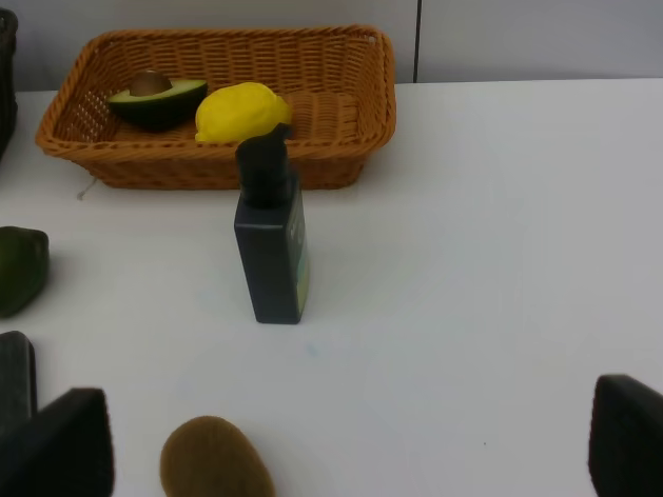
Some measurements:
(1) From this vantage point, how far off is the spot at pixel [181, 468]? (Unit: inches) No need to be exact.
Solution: It's 14in away.
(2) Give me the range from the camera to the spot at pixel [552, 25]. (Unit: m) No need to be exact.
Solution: I'd estimate 0.67m.
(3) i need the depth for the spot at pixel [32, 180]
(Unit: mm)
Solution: Approximately 595mm.
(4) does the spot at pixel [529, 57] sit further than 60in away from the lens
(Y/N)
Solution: N.
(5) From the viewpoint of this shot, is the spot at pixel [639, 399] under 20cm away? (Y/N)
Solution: Y.
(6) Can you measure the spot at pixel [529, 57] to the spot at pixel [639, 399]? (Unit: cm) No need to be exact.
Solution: About 66cm, straight-line.
